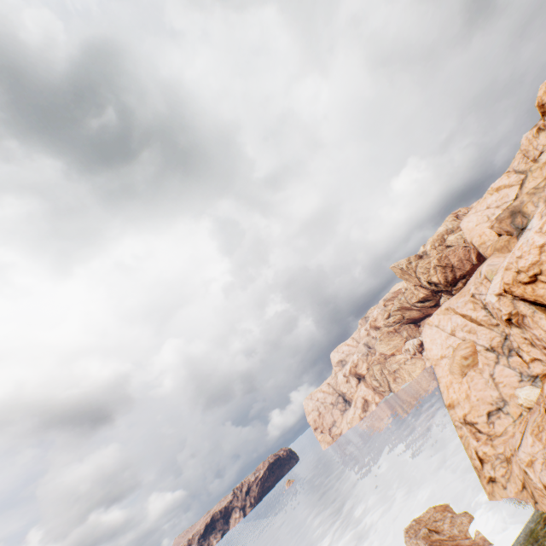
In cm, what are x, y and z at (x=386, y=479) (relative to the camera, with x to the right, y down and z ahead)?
(2571, 4686, 6209)

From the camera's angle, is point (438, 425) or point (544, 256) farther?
point (438, 425)

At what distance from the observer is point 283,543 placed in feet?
249

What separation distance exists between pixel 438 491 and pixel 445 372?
18688mm

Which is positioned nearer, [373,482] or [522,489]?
[522,489]

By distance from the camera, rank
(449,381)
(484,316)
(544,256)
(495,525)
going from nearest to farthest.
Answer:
(544,256) < (495,525) < (484,316) < (449,381)

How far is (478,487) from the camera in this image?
3769cm

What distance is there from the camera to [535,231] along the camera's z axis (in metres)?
24.4

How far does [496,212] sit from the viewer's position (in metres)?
44.8

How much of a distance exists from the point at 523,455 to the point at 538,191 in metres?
28.1

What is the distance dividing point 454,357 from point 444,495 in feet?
68.5

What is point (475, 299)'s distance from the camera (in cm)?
3956

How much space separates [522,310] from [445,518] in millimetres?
29904

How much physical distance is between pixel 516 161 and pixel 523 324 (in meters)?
31.8

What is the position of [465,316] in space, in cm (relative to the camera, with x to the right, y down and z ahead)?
(2927, 668, 4153)

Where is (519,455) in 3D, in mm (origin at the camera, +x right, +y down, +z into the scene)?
(24935, 18389, 27562)

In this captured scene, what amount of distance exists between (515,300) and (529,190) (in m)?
14.8

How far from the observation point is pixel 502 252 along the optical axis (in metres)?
37.2

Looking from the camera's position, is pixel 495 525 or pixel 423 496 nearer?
pixel 495 525

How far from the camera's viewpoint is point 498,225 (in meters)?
36.9

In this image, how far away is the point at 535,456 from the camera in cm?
2572

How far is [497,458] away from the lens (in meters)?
35.1

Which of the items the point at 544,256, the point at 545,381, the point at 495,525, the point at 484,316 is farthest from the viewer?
the point at 484,316
